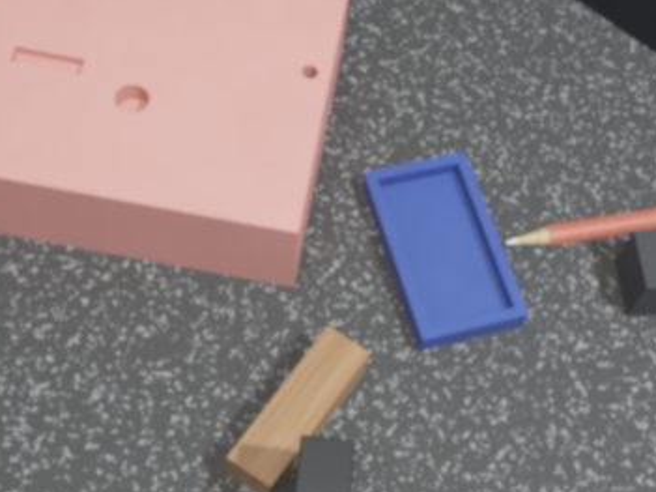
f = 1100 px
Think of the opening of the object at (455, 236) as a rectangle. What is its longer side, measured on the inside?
roughly 0.08 m
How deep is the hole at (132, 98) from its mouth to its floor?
roughly 0.01 m
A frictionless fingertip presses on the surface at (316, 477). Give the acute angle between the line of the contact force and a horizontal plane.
roughly 90°
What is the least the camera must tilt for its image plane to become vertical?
roughly 61°
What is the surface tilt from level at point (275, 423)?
roughly 0°
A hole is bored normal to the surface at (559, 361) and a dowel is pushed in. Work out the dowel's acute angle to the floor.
roughly 90°
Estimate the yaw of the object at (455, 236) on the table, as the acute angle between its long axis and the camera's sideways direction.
roughly 74°
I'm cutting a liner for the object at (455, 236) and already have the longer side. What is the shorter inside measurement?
roughly 0.04 m
